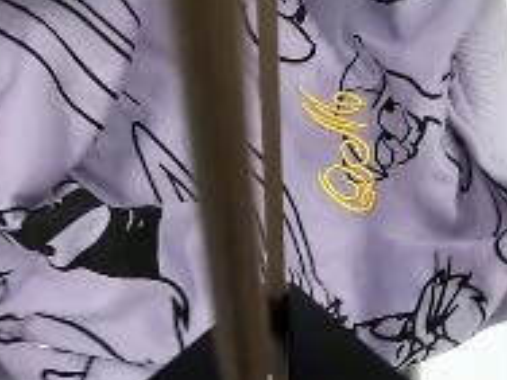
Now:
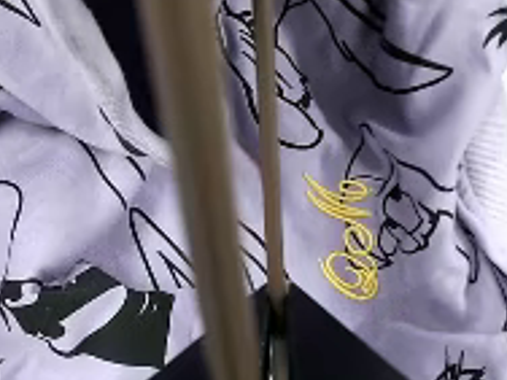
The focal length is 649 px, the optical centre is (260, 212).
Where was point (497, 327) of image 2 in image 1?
[488, 233]
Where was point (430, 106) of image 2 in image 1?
[417, 13]
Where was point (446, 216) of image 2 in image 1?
[432, 123]
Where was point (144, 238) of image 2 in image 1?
[146, 152]
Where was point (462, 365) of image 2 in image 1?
[450, 270]
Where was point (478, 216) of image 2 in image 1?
[470, 125]
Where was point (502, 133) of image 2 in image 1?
[497, 40]
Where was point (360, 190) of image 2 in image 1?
[354, 101]
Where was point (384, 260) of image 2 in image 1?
[381, 173]
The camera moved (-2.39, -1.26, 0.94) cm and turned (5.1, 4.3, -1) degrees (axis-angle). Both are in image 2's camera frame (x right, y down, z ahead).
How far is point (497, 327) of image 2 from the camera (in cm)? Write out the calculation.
Same point in image 1: (488, 233)
Lens distortion: small
Corrected for the turn = (488, 233) rotated by (-5.1, -4.3, 1) degrees = (435, 294)
Shift in x = 435 − 497 = -62 px
Pixels from centre = 435 − 260 = 175 px
Depth = (focal length × move right − pixels from centre × move ahead) / shift = (649 × (-2.39) − 175 × 0.94) / (-62) = (-1551.11 − 164.5) / (-62) = -1715.61 / (-62) = 27.7 cm
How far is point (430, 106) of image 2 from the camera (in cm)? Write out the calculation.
Same point in image 1: (417, 13)
Lens distortion: small
Corrected for the turn = (417, 13) rotated by (-5.1, -4.3, 1) degrees = (366, 79)
Shift in x = 366 − 430 = -64 px
Pixels from centre = 366 − 260 = 106 px
Depth = (focal length × move right − pixels from centre × move ahead) / shift = (649 × (-2.39) − 106 × 0.94) / (-64) = (-1551.11 − 99.64) / (-64) = -1650.75 / (-64) = 25.8 cm
